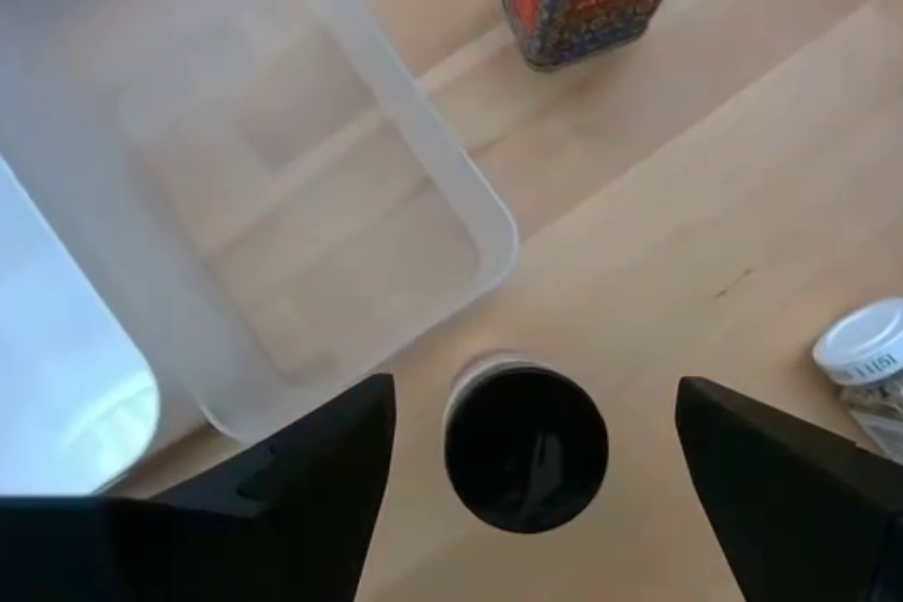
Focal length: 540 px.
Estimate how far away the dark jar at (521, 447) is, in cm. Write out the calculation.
True span ≈ 4.4 cm
Opposite edges: (485, 520), (558, 373)
Apparent span = √((558 - 485)² + (520 - 373)²) = 164 px
Distance from the camera = focal length × true span / apparent span = 540 × 4.4 / 164 = 14.5 cm
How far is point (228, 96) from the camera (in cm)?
26.2
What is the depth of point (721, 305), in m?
0.264
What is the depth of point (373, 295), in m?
0.260
